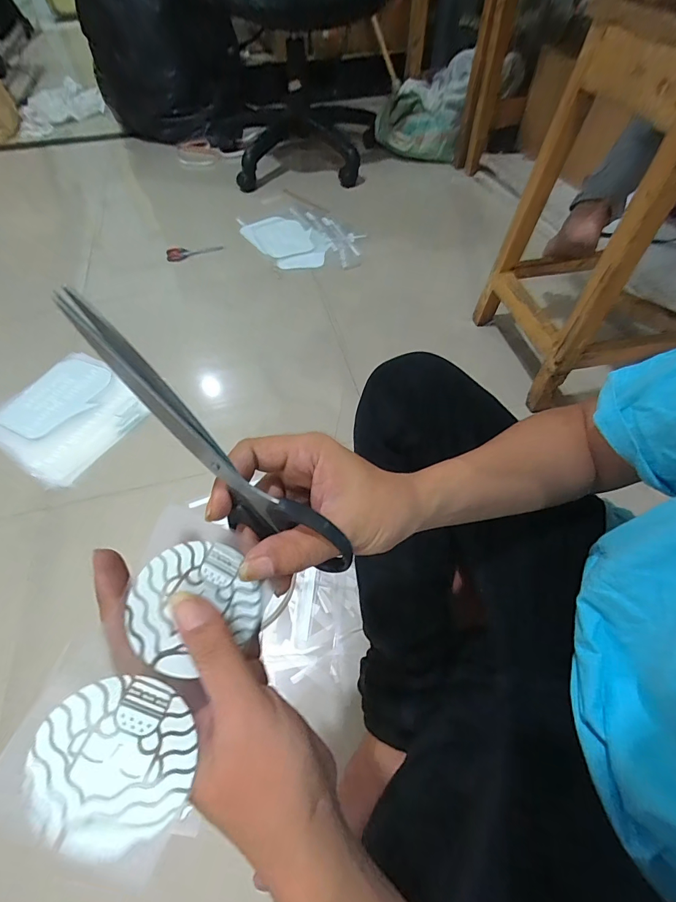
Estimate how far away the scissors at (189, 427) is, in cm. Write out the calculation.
Edges: (54, 296), (351, 566)
Physical size parallel to the image plane ≈ 21.7 cm
Apparent size = √((351 - 54)² + (566 - 296)²) = 401 px
Focal length ≈ 400 px
Depth = focal length · physical size / apparent size = 400 · 21.7 / 401 = 21.6 cm
